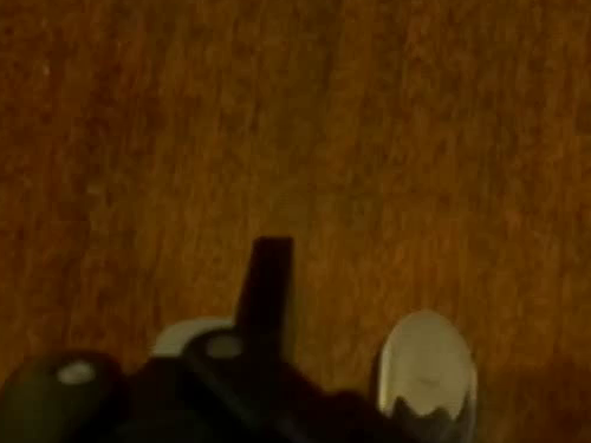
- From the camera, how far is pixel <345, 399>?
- Roughly 101 mm.
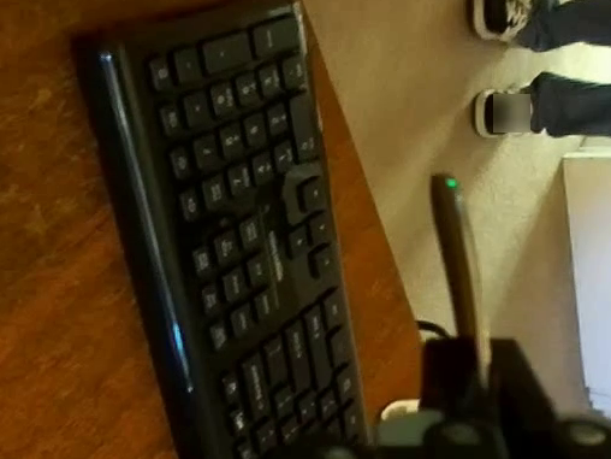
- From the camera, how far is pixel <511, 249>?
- Roughly 2400 mm.
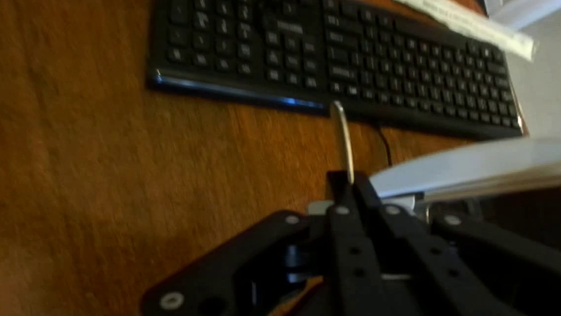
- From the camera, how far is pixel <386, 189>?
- Roughly 309 mm.
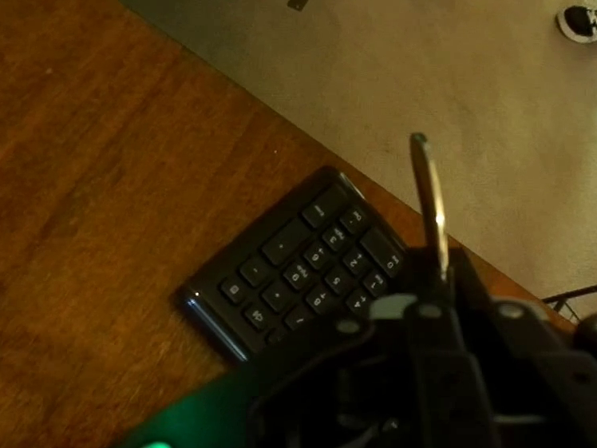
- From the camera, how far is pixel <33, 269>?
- Roughly 308 mm.
